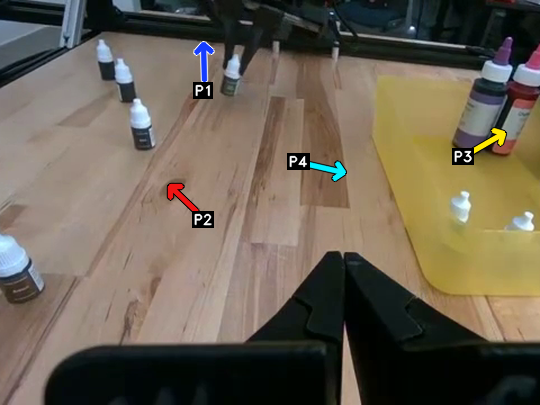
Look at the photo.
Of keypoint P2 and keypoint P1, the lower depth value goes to keypoint P2.
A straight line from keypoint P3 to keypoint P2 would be 14.3 inches long.
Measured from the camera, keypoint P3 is 15.2 inches away.
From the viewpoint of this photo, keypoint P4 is 14.2 inches away.
